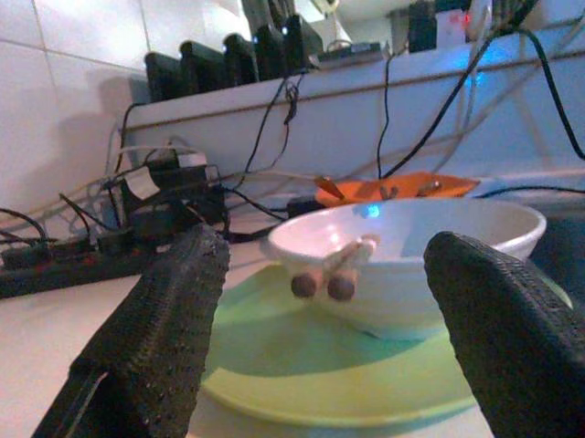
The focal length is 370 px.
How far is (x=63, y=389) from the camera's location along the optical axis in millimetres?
55

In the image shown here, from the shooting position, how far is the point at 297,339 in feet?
0.71

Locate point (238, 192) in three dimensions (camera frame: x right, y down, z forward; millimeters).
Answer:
(-101, -49, 636)

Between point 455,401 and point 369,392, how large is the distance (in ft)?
0.12

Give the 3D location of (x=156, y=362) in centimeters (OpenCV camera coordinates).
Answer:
(-2.3, 2.3, 6.0)

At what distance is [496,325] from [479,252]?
0.02m

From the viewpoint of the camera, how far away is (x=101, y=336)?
62 millimetres

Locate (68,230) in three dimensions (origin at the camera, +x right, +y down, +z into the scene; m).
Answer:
(-0.390, 0.016, 0.621)

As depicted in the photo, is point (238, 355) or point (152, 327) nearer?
point (152, 327)

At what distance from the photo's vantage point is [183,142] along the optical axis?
71.7 cm

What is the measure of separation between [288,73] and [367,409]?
56.2 centimetres

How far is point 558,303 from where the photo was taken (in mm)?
64

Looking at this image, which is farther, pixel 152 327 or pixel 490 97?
pixel 490 97

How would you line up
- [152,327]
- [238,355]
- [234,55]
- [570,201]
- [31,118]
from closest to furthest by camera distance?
[152,327]
[238,355]
[570,201]
[31,118]
[234,55]

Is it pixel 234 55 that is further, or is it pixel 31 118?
pixel 234 55

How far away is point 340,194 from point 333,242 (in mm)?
172

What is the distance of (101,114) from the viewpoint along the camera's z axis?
69.6 centimetres

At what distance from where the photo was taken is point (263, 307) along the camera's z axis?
26.5 centimetres

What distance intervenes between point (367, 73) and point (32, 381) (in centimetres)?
54.4

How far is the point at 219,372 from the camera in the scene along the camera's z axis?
192 mm

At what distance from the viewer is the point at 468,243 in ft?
0.29

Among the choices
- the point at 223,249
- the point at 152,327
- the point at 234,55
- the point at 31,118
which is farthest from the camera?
the point at 234,55

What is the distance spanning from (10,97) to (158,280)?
66.4cm
